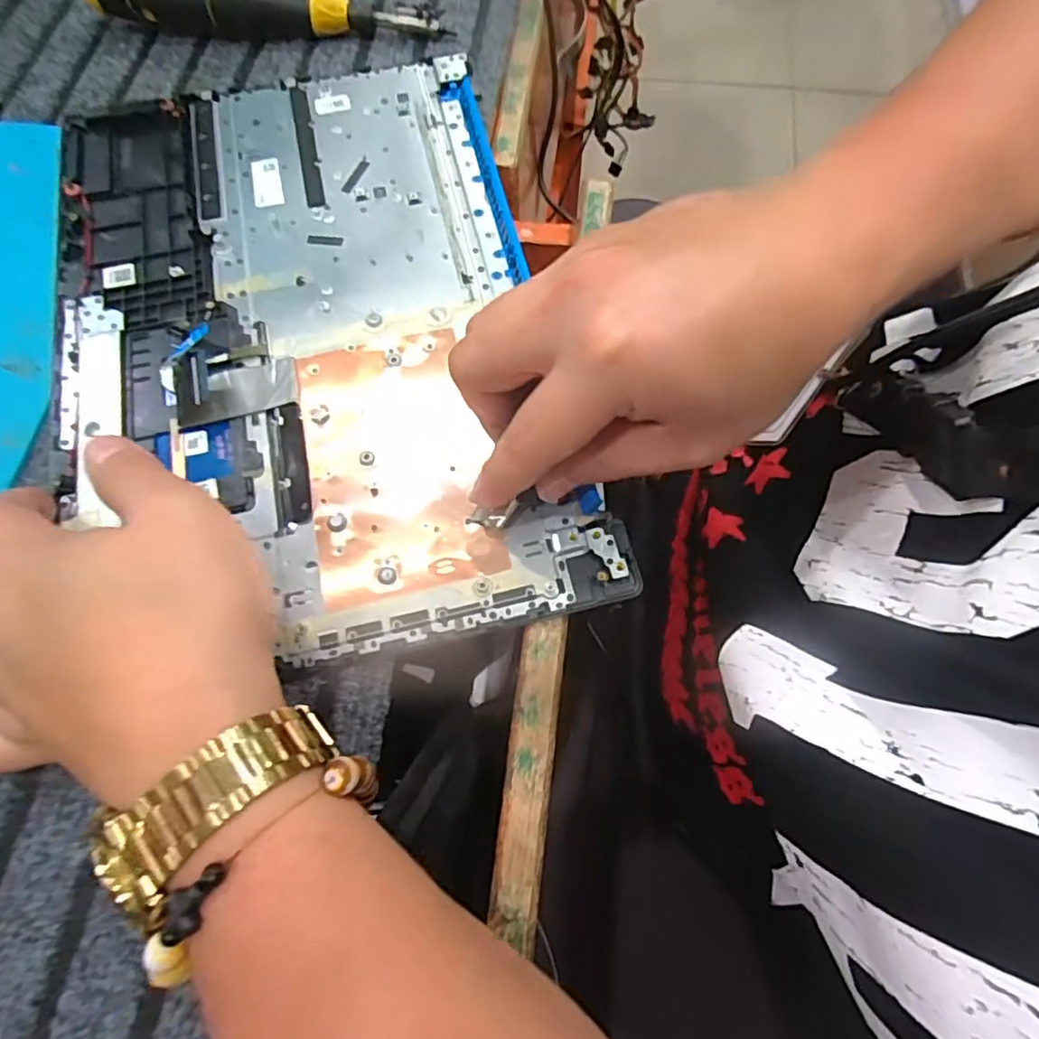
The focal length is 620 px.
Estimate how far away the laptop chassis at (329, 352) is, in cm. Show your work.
Opposite edges: (264, 87), (379, 652)
True size ~ 29.0 cm
Size in the image = sqrt((379 - 264)**2 + (652 - 87)**2) = 577 px
Depth = focal length * true size / size in the image = 620 * 29.0 / 577 = 31.2 cm
